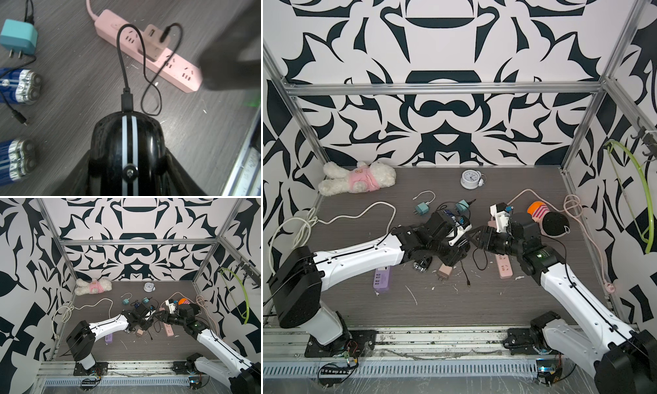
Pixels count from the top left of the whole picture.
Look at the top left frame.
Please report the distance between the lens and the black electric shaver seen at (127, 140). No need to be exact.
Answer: 3 in
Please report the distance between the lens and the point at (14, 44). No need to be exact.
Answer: 7 in
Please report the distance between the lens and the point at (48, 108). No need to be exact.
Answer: 8 in
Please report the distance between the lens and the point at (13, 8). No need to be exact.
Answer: 8 in
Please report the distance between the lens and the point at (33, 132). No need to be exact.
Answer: 7 in
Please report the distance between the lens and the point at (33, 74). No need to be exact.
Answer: 7 in
